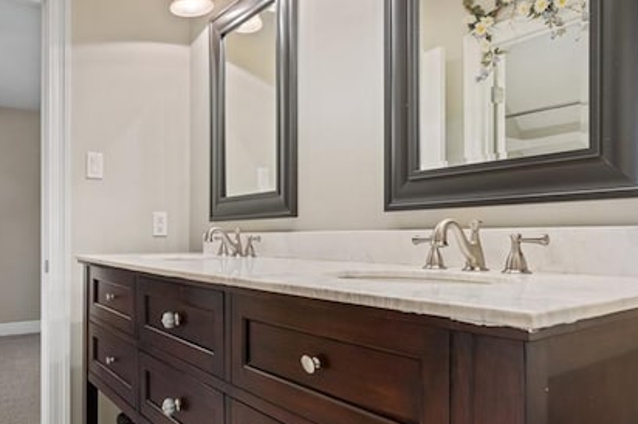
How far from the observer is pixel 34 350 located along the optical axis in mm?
4002

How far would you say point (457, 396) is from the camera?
61 cm

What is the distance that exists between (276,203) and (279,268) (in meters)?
0.60

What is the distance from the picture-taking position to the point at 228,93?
7.08ft

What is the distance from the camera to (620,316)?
27.6 inches

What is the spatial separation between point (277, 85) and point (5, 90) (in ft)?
11.6

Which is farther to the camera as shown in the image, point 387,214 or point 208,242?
point 208,242

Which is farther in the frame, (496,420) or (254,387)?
(254,387)

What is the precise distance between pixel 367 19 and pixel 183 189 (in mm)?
1266

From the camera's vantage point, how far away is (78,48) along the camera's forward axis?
2068 millimetres

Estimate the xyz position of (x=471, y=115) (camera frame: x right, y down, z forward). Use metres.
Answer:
(0.38, -0.24, 1.31)

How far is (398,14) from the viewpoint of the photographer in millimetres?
1438

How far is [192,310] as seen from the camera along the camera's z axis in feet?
3.72

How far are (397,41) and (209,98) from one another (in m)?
1.10

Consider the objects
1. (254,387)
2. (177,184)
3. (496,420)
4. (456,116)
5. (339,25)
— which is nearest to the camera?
(496,420)

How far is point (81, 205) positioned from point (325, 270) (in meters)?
1.33

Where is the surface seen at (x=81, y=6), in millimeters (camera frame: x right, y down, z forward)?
(-1040, -895, 2094)

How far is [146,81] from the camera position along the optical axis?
229 cm

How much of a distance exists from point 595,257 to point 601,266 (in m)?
0.02

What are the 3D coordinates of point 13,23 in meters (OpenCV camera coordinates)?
(-1.90, -1.17, 2.93)

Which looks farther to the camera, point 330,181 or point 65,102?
point 65,102

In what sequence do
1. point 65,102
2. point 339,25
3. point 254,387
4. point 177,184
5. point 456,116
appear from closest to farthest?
point 254,387, point 456,116, point 339,25, point 65,102, point 177,184

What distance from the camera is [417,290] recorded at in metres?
0.79
